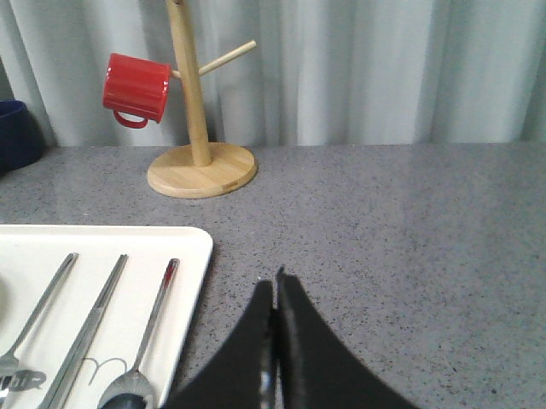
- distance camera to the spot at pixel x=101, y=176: 58.1 cm.
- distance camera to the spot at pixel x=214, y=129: 65.9 cm.
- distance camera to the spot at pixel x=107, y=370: 31.9 cm.
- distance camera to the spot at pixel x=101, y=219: 49.0 cm.
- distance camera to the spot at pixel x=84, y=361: 32.6 cm.
